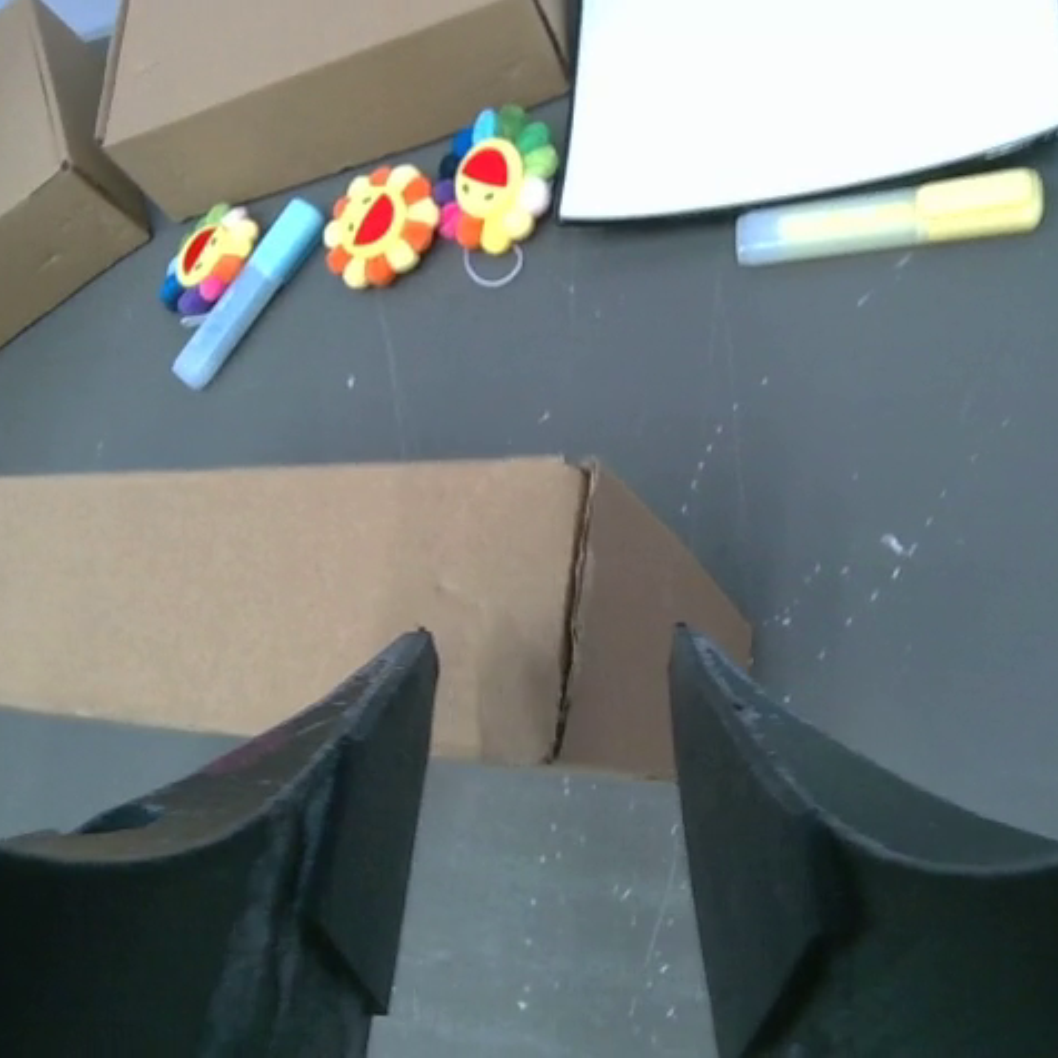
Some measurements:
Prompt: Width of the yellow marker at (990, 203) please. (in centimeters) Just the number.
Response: 2.2

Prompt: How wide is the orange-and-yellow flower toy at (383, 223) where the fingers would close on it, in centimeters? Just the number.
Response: 6.7

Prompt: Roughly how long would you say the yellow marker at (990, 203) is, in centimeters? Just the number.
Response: 11.8

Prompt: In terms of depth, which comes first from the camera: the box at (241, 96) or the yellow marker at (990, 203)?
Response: yellow marker

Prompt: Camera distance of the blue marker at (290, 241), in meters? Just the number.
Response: 0.465

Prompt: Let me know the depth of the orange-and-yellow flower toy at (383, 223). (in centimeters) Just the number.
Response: 44.0

